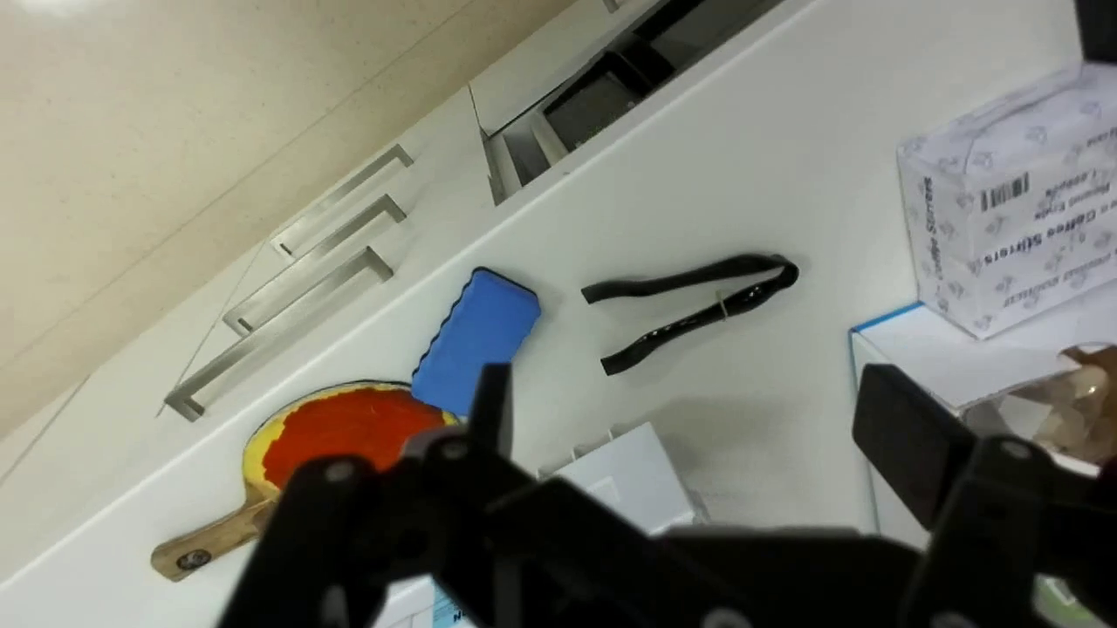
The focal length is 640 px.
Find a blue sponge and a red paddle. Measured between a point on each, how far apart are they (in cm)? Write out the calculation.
Blue sponge: at (476, 340), depth: about 44.6 cm
Red paddle: at (349, 436), depth: about 48.1 cm
Difference in the image plane: about 12.4 cm
Depth difference = 48.1 - 44.6 = 3.5 cm
Total distance = sqrt(difference in the image plane^2 + depth difference^2) = sqrt(12.4^2 + 3.5^2) = 12.9 cm
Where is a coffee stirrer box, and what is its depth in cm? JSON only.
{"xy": [1012, 209], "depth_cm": 42.0}
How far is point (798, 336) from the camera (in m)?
0.519
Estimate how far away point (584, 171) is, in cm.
42.4
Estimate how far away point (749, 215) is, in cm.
45.9
